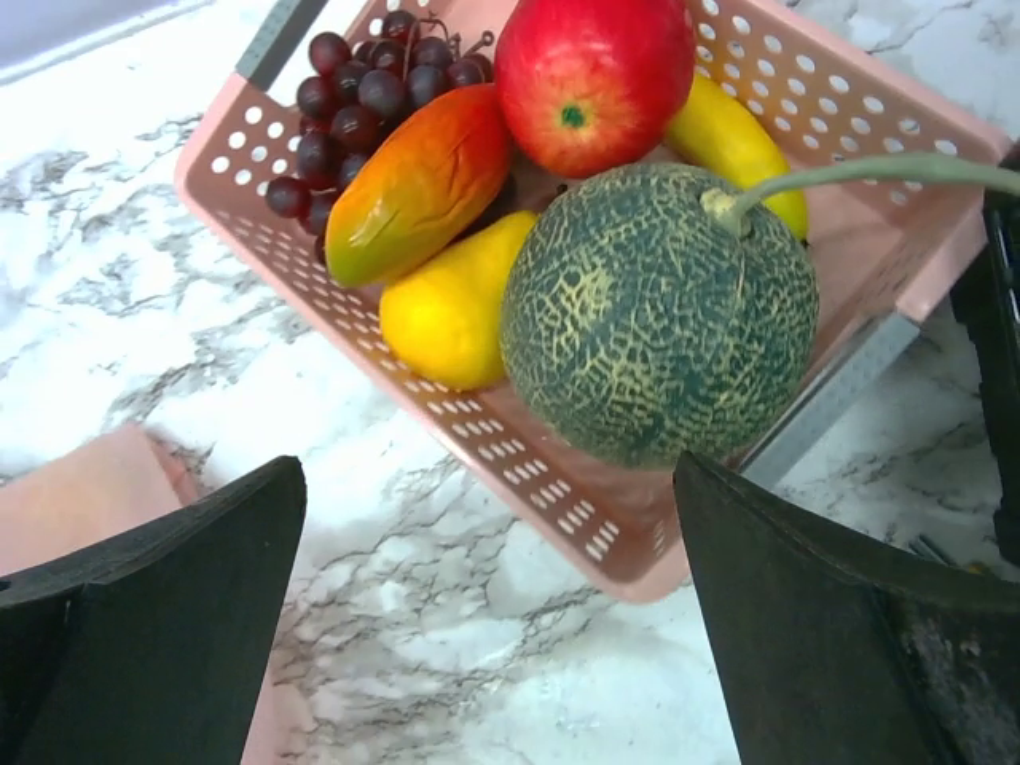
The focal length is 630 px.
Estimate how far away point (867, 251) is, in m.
0.29
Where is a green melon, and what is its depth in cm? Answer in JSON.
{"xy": [657, 333], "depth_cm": 19.6}
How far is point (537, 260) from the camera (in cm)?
21.9
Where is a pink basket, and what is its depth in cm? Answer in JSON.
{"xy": [890, 243], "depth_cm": 28.7}
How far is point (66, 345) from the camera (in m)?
0.42
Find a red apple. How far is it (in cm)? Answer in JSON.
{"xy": [593, 72], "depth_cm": 22.1}
